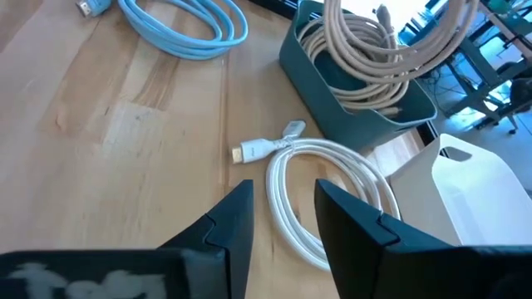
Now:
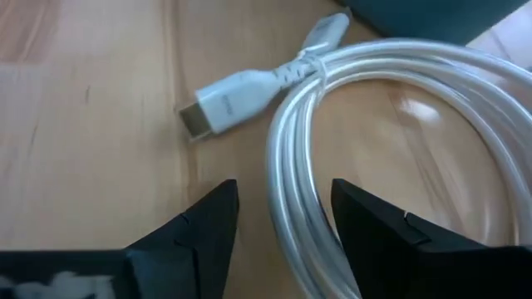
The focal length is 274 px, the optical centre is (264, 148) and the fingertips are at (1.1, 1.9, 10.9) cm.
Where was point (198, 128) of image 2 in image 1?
[238, 159]
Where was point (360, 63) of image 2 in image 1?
[309, 146]
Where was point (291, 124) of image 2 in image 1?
[278, 166]
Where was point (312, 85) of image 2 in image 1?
[288, 151]
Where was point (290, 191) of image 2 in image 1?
[277, 198]
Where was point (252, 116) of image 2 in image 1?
[260, 158]
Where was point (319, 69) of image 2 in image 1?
[292, 145]
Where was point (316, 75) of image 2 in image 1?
[290, 147]
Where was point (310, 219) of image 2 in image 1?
[288, 217]
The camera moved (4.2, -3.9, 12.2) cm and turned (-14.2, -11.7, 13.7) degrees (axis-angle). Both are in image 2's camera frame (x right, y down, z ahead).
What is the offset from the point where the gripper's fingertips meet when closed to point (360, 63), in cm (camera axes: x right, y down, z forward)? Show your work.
In image 1: (309, 146)
Lens distortion: small
With the camera's turn undone = (309, 146) rotated by (14.2, 11.7, -13.7) degrees = (362, 56)
Parallax in y = 56 − 63 = -7 px, too small to triangulate
Depth ≈ 12.7 cm
Right of the camera = (x − centre x) × depth ÷ focal length = (360 − 264) × 12.7 ÷ 274 = 4.4 cm
Down from the camera = (y − centre y) × depth ÷ focal length = (63 − 148) × 12.7 ÷ 274 = -3.9 cm
Offset = (right, down, depth) − fingertips = (4.4, -3.9, 12.7) − (1.1, 1.9, 10.9) = (3.3, -5.8, 1.8) cm
Is that point where the fingertips would close? no
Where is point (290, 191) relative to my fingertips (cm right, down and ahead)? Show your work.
In image 1: (277, 198)
Lens distortion: small
With the camera's turn undone = (277, 198) rotated by (14.2, 11.7, -13.7) degrees = (337, 119)
Parallax in y = 119 − 191 = -72 px
Pixels from centre = 119 − 148 = -29 px
Depth = (focal length × move down − pixels from centre × move ahead) ÷ parallax = (274 × (-3.9) − (-29) × 12.2) ÷ (-72) = (-1068.6 − (-353.8)) ÷ (-72) = -714.8 ÷ (-72) = 9.9 cm
Right of the camera = (x − centre x) × depth ÷ focal length = (290 − 264) × 9.9 ÷ 274 = 0.9 cm
Down from the camera = (y − centre y) × depth ÷ focal length = (191 − 148) × 9.9 ÷ 274 = 1.6 cm
Offset = (right, down, depth) − fingertips = (0.9, 1.6, 9.9) − (1.1, 1.9, 10.9) = (-0.2, -0.3, -1.0) cm
Is that point where the fingertips would close? yes
